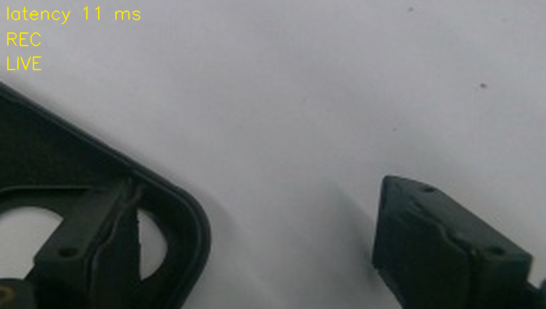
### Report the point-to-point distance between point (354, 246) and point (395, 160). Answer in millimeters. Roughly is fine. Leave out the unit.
26

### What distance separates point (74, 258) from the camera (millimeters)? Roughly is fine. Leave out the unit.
57

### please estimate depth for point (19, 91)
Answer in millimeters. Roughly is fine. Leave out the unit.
110

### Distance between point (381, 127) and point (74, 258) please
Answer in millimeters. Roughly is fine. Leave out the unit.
89

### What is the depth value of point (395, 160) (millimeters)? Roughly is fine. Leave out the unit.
122

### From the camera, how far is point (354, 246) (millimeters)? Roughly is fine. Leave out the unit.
114

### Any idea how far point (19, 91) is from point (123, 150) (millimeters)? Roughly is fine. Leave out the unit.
32

